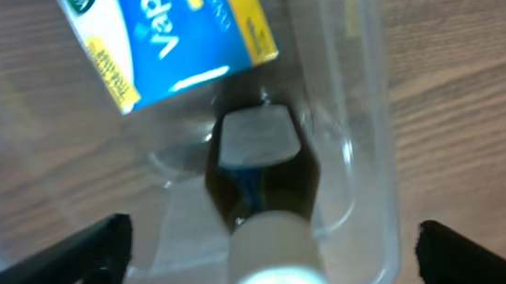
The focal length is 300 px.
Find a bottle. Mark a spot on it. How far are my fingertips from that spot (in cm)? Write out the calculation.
Where the fingertips would meet: pixel (270, 232), depth ≈ 9.5 cm
Bottle: pixel (263, 174), depth ≈ 11.7 cm
Ahead = object depth - fingertip depth = 11.7 - 9.5 = 2.2 cm
Right of the fingertips ≈ -0.3 cm
Down from the fingertips ≈ -1.5 cm
Total distance = √(ahead² + right² + down²) = √(2.2² + (-0.3)² + (-1.5)²) = 2.7 cm
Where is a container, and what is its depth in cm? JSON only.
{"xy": [79, 162], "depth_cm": 19.2}
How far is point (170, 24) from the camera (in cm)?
12.8
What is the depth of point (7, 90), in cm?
17.1
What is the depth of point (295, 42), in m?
0.171
